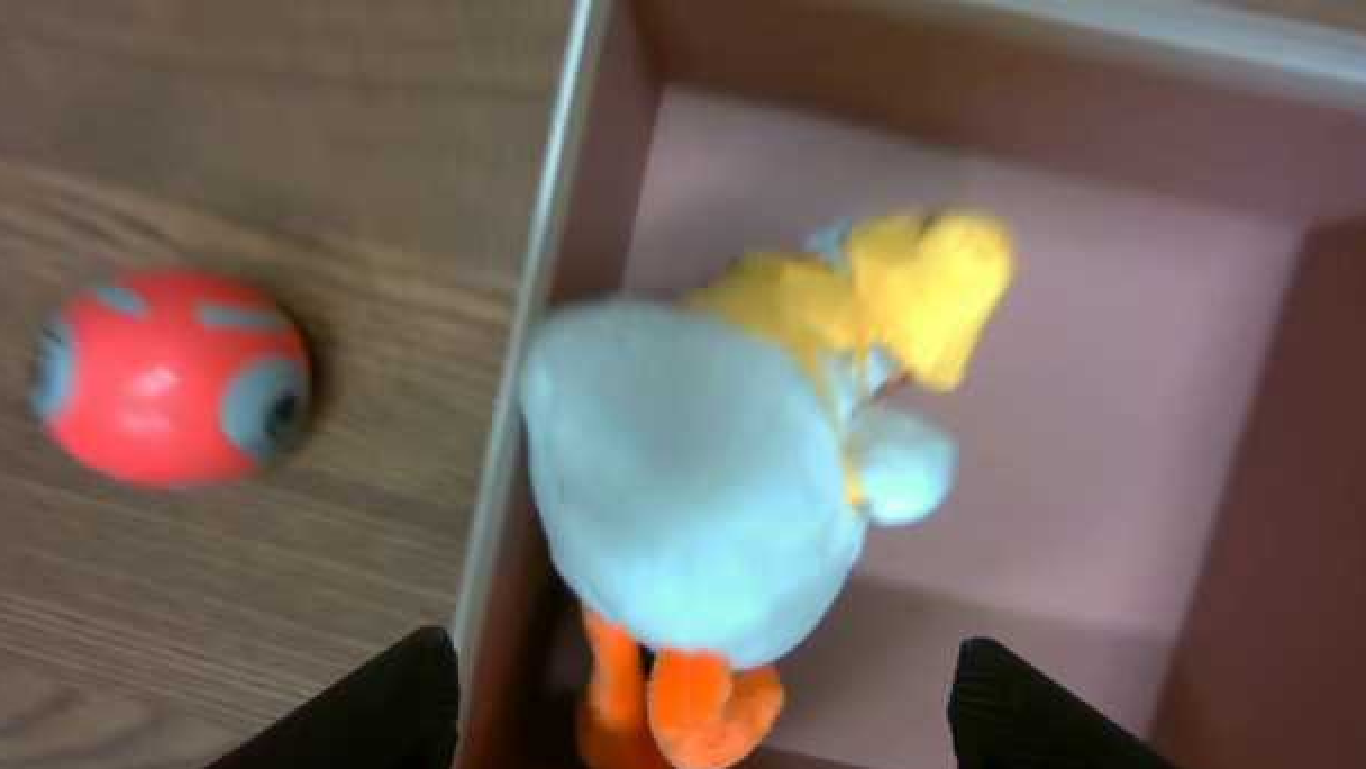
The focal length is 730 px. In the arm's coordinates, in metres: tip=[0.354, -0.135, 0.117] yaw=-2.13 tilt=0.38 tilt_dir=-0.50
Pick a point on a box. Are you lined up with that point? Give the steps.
Box: at (1173, 536)
Where the gripper would land: (710, 579)
Offset right in the image ≈ 0.136 m
Offset up in the image ≈ -0.013 m, ignoring height (the point only appears above the landing spot because of the viewpoint)
Image right, in the arm's axes = (cos(yaw), sin(yaw)) = (cos(-2.13), sin(-2.13)) = (-0.531, -0.848)
Image up, in the arm's axes = (-sin(yaw), cos(yaw)) = (0.848, -0.531)
Move = offset right × image right + offset up × image up = 0.136 × (-0.531, -0.848) + (-0.013) × (0.848, -0.531) = (-0.083, -0.108) m
Target = tip + move = (0.354, -0.135) + (-0.083, -0.108) = (0.271, -0.243) m
Length of the move = √((-0.083)² + (-0.108)²) = 0.136 m
Lined up (within 0.02 m)? 0.136 ≥ 0.02, so no
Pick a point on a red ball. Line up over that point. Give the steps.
Red ball: at (171, 396)
Where the gripper would land: (710, 579)
Offset right in the image ≈ -0.128 m
Offset up in the image ≈ 0.029 m
Image right, in the arm's axes = (cos(yaw), sin(yaw)) = (cos(-2.13), sin(-2.13)) = (-0.531, -0.848)
Image up, in the arm's axes = (-sin(yaw), cos(yaw)) = (0.848, -0.531)
Move = offset right × image right + offset up × image up = -0.128 × (-0.531, -0.848) + 0.029 × (0.848, -0.531) = (0.093, 0.093) m
Target = tip + move = (0.354, -0.135) + (0.093, 0.093) = (0.447, -0.042) m
Length of the move = √(0.093² + 0.093²) = 0.132 m
Lined up before the move (within 0.02 m)? 0.132 ≥ 0.02, so no
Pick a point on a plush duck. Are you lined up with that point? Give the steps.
Plush duck: at (724, 457)
Where the gripper would land: (710, 579)
Offset right in the image ≈ 0.002 m
Offset up in the image ≈ 0.021 m
Image right, in the arm's axes = (cos(yaw), sin(yaw)) = (cos(-2.13), sin(-2.13)) = (-0.531, -0.848)
Image up, in the arm's axes = (-sin(yaw), cos(yaw)) = (0.848, -0.531)
Move = offset right × image right + offset up × image up = 0.002 × (-0.531, -0.848) + 0.021 × (0.848, -0.531) = (0.017, -0.013) m
Target = tip + move = (0.354, -0.135) + (0.017, -0.013) = (0.371, -0.148) m
Length of the move = √(0.017² + (-0.013)²) = 0.021 m
Lined up (within 0.02 m)? 0.021 ≥ 0.02, so no
